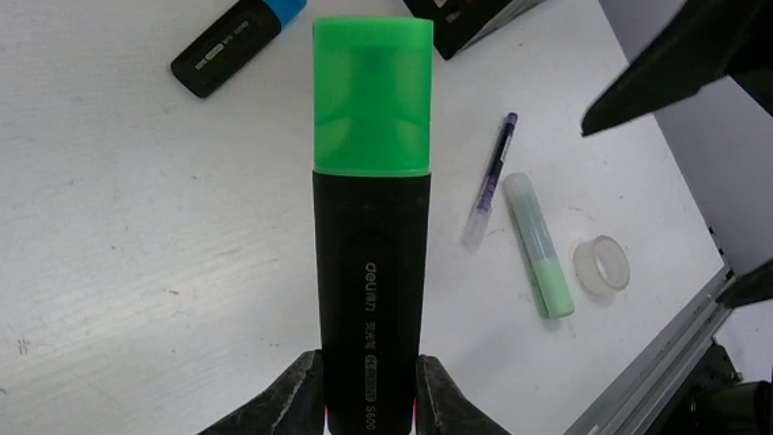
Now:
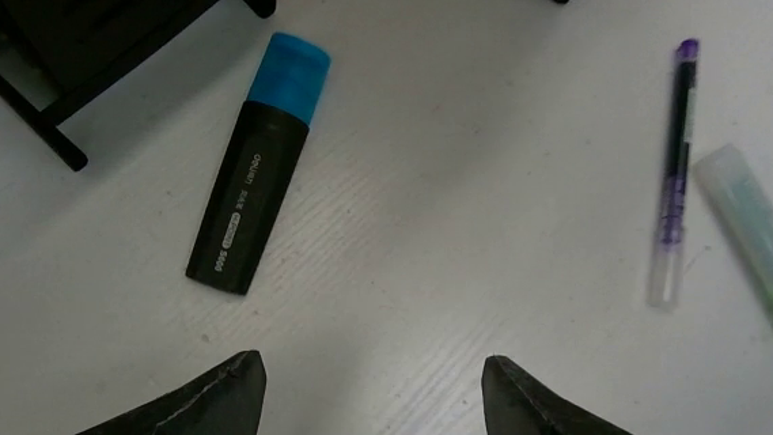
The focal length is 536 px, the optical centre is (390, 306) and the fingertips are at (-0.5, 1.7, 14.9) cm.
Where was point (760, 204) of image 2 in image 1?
[535, 210]
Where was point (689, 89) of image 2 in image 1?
[508, 136]
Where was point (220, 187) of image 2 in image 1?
[214, 28]
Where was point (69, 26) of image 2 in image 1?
out of view
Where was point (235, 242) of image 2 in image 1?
[214, 60]
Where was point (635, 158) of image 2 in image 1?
[470, 157]
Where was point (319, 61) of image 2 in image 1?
out of view
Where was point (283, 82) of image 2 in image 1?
out of view
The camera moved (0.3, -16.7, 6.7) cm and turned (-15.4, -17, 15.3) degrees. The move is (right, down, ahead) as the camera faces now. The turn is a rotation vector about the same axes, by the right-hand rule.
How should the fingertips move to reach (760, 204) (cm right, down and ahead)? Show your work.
Match in image 1: (535, 210)
Lens distortion: small
Corrected for the turn = (535, 210) rotated by (15.4, 17, -15.3) degrees = (691, -46)
Disparity in y = -46 - 204 = -250 px
Pixels from centre = -46 - 306 = -352 px
Depth = (focal length × move down - pixels from centre × move ahead) / disparity = (536 × (-16.7) - (-352) × 6.7) / (-250) = (-8951.2 - (-2358.4)) / (-250) = -6592.8 / (-250) = 26.4 cm
Right of the camera ≈ 18.5 cm
Down from the camera ≈ -5.1 cm
Offset = (right, down, depth) - fingertips = (18.5, -5.1, 26.4) - (-0.5, 1.7, 14.9) = (19.0, -6.8, 11.5) cm
Between the fingers? no
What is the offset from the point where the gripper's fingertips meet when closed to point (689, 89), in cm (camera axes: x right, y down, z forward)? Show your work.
Match in image 1: (508, 136)
Lens distortion: small
Corrected for the turn = (508, 136) rotated by (15.4, 17, -15.3) degrees = (637, -133)
Disparity in y = -133 - 89 = -222 px
Pixels from centre = -133 - 306 = -439 px
Depth = (focal length × move down - pixels from centre × move ahead) / disparity = (536 × (-16.7) - (-439) × 6.7) / (-222) = (-8951.2 - (-2941.3)) / (-222) = -6009.9 / (-222) = 27.1 cm
Right of the camera ≈ 15.3 cm
Down from the camera ≈ -11.2 cm
Offset = (right, down, depth) - fingertips = (15.3, -11.2, 27.1) - (-0.5, 1.7, 14.9) = (15.8, -12.9, 12.2) cm
Between the fingers? no
